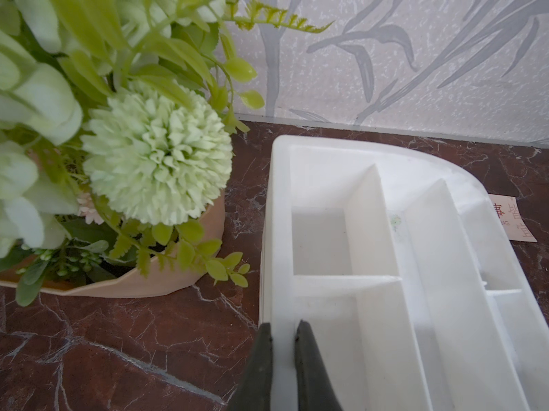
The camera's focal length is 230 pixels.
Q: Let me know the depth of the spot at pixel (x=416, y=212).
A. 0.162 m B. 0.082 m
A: A.
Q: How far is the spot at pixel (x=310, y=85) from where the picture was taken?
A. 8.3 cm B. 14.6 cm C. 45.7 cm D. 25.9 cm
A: C.
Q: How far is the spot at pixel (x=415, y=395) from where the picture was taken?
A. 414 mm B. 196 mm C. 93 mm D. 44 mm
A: C.
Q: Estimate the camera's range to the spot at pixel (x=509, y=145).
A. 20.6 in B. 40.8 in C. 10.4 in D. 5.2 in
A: A.
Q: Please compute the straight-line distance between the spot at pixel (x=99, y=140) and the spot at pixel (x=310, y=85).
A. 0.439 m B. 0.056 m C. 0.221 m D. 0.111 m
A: A.
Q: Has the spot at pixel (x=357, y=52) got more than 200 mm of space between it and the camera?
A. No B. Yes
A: B.
